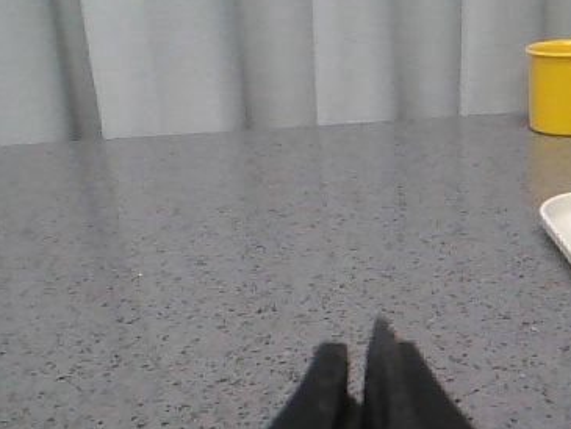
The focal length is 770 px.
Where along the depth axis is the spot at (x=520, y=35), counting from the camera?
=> Roughly 67.8 centimetres from the viewpoint.
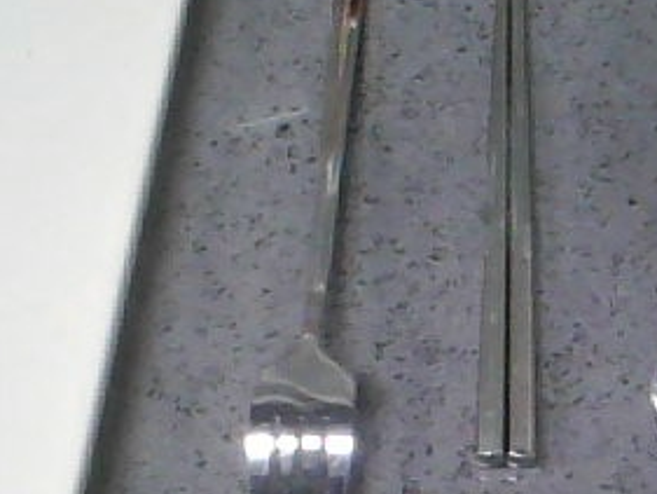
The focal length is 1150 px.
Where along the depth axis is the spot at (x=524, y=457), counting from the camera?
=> Roughly 26.0 centimetres from the viewpoint.
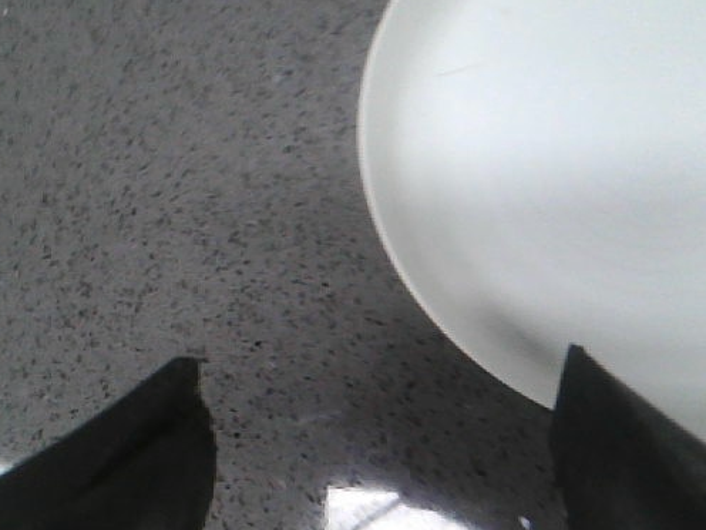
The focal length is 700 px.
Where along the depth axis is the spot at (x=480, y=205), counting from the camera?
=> Roughly 23.0 centimetres from the viewpoint.
